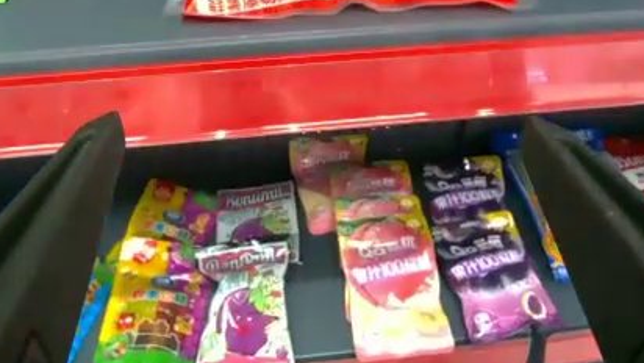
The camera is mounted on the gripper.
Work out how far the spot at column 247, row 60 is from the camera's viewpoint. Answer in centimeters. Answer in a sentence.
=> The spot at column 247, row 60 sits about 25.0 centimetres away.
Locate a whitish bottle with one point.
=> I don't see a whitish bottle.
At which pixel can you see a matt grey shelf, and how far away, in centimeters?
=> column 100, row 7, 27.4 centimetres
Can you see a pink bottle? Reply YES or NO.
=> NO.
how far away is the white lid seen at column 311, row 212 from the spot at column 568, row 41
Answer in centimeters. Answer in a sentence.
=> I can't find the white lid in this picture.
